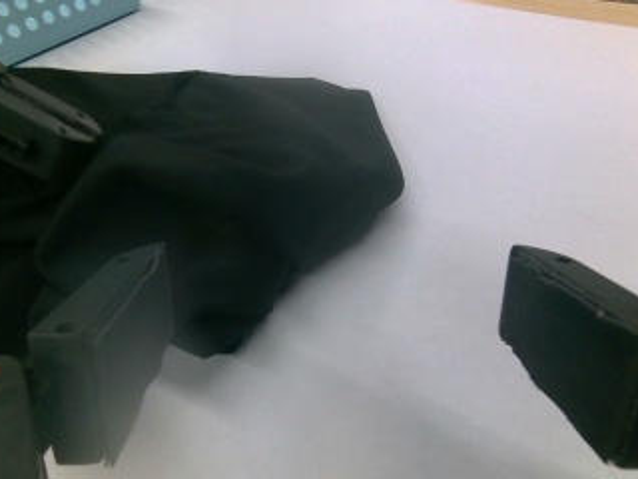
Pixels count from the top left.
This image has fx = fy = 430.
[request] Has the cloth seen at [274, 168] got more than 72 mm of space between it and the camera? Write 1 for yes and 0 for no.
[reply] 1
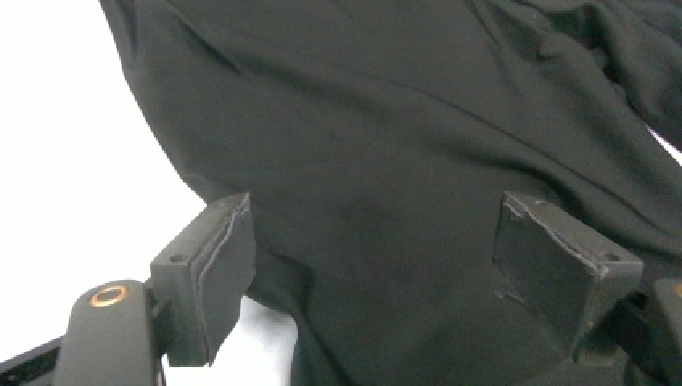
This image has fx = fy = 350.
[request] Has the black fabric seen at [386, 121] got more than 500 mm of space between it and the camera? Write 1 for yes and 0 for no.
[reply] 0
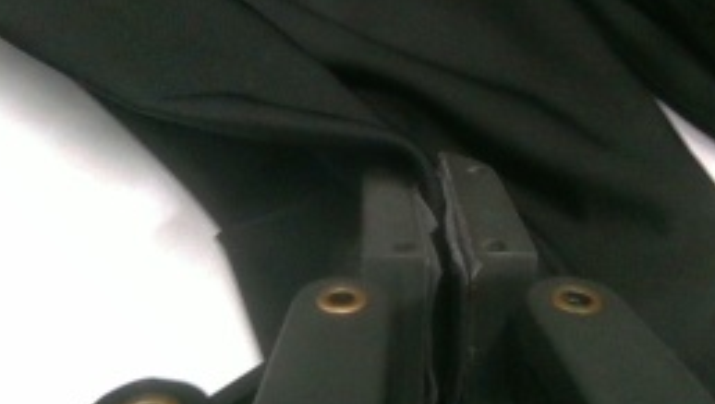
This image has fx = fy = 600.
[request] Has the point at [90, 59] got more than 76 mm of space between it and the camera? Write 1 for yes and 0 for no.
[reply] 1
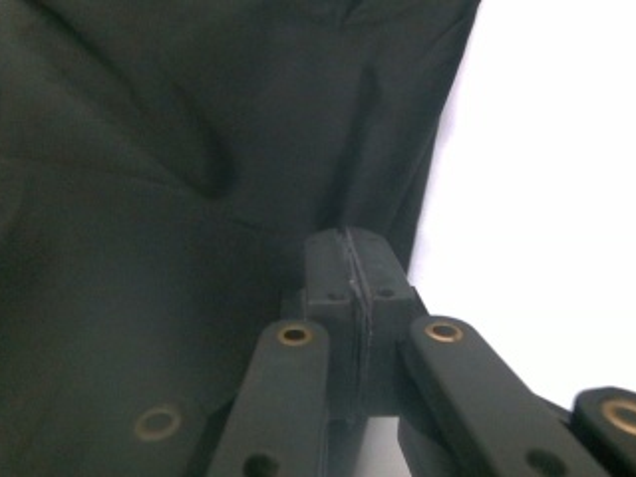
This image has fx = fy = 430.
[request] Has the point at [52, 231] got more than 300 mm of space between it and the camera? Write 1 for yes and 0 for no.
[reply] 0
